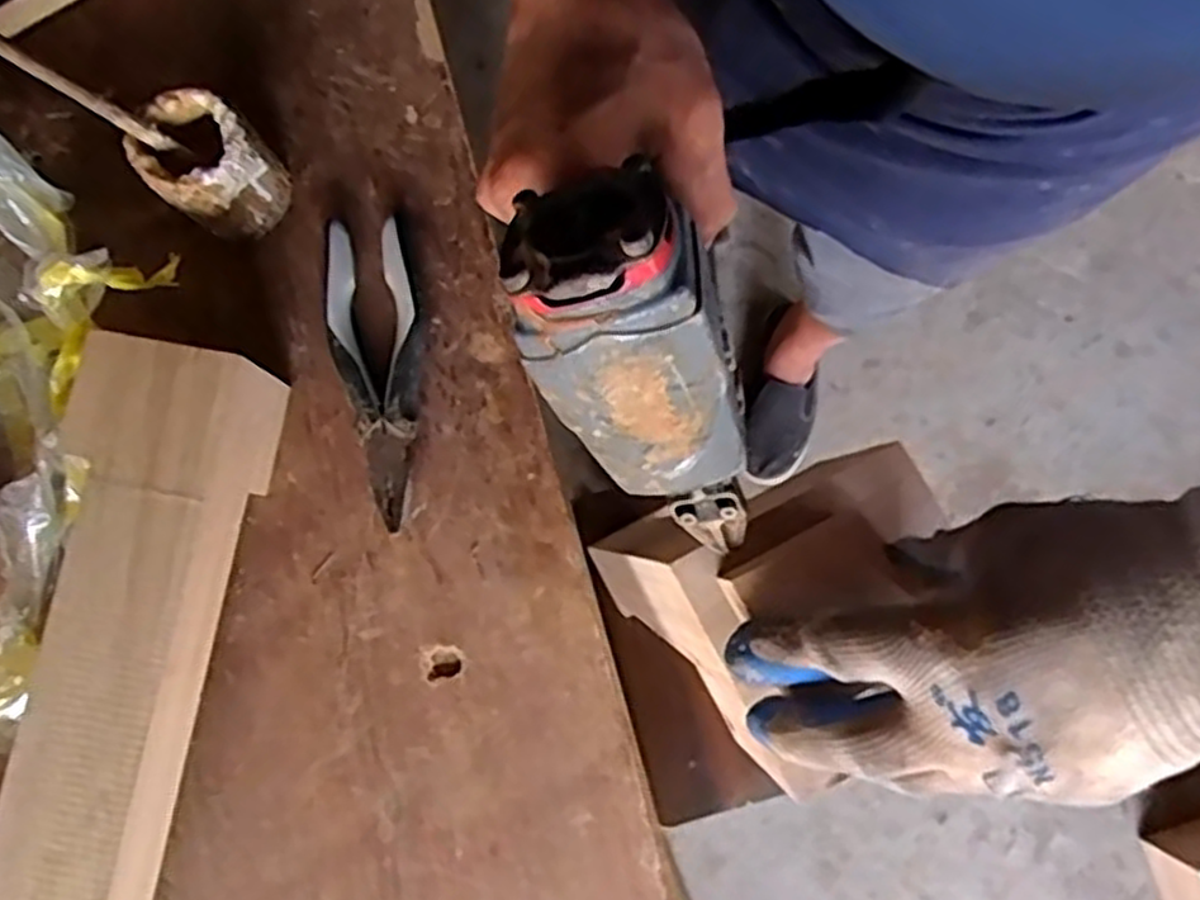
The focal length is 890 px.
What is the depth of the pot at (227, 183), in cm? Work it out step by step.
Edge pixels: (143, 107), (279, 223)
Actual size across the line of sight ≈ 10.9 cm
Size in pixels = √((279 − 143)² + (223 − 107)²) = 179 px
Depth = focal length × actual size ÷ size in pixels = 890 × 10.9 ÷ 179 = 54.2 cm
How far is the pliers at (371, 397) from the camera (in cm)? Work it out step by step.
Edge pixels: (341, 222), (393, 532)
Actual size across the line of sight ≈ 19.5 cm
Size in pixels = √((393 − 341)² + (532 − 222)²) = 314 px
Depth = focal length × actual size ÷ size in pixels = 890 × 19.5 ÷ 314 = 55.3 cm
